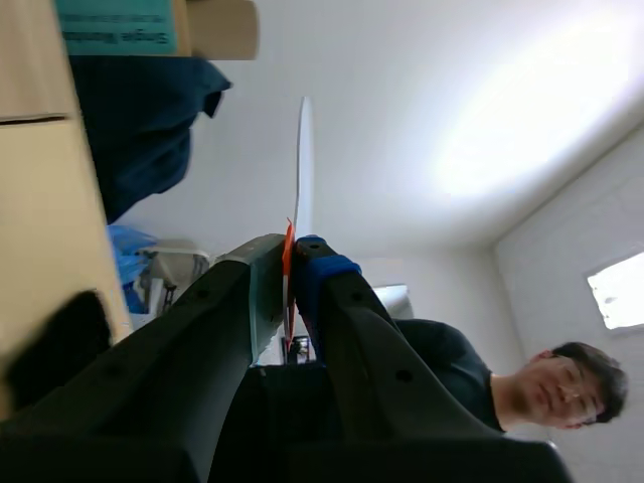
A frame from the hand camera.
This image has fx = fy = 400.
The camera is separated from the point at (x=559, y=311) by 205.9 cm.
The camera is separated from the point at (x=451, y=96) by 129.2 cm.
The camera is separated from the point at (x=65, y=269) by 17.4 cm.
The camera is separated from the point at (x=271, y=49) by 106.5 cm.
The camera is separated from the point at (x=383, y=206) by 193.3 cm.
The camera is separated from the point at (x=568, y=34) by 112.1 cm.
